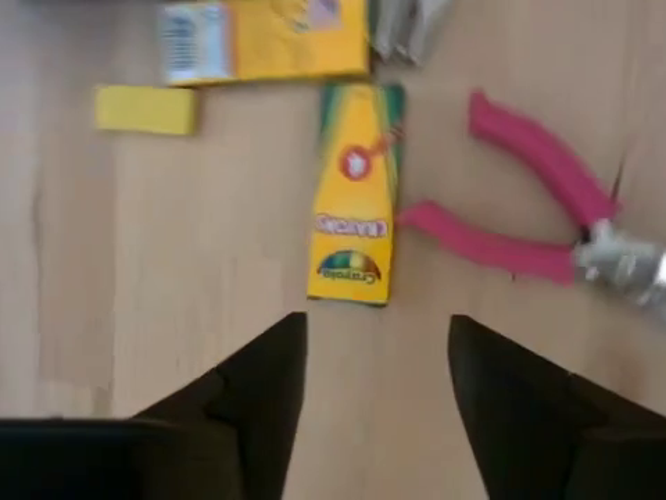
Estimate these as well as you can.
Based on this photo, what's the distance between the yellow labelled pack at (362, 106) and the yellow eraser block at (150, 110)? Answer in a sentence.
I get 104 millimetres.
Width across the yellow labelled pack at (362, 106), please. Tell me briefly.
About 35 millimetres, judging by the image.
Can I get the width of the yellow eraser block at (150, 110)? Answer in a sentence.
It measures about 20 millimetres.
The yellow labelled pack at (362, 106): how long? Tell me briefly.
Somewhere around 96 millimetres.
